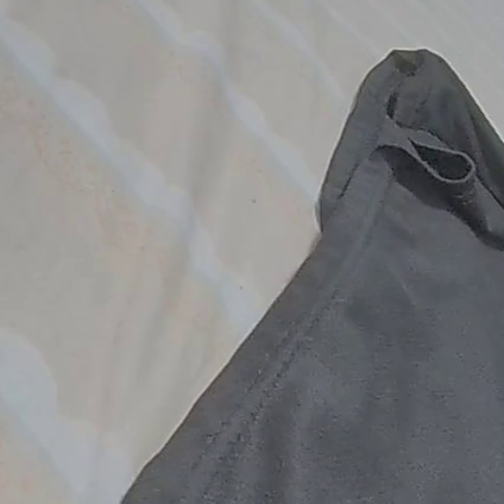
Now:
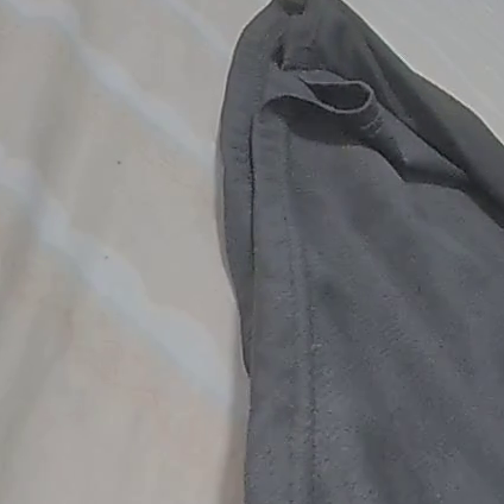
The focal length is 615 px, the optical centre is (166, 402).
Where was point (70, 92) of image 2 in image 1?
[217, 127]
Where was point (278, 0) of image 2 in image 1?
[393, 57]
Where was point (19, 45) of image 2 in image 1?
[175, 75]
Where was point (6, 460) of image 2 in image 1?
[157, 455]
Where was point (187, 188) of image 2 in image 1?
[309, 233]
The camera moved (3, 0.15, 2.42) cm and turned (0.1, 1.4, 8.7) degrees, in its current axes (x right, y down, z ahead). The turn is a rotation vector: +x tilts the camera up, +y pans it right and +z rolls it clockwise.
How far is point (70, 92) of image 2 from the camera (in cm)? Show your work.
Match in image 1: (217, 127)
Lens distortion: too large to triangulate
Depth by eye ≈ 19.1 cm
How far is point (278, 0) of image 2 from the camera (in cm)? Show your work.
Match in image 1: (393, 57)
Lens distortion: too large to triangulate
Depth by eye ≈ 28.8 cm
